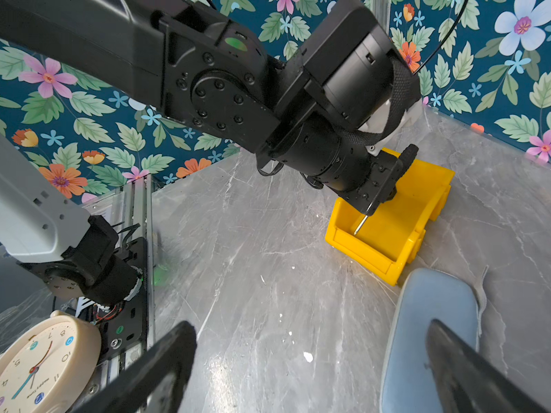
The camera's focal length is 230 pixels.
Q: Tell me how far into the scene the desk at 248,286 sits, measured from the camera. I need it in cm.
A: 38.5cm.
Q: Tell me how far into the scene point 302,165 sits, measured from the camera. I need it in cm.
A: 19.9cm.
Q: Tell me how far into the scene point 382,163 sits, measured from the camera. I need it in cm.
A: 23.1cm.
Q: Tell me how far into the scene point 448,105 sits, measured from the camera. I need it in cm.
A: 50.9cm.
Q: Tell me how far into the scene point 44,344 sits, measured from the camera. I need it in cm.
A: 36.4cm.
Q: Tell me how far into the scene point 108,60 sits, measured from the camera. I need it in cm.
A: 14.6cm.
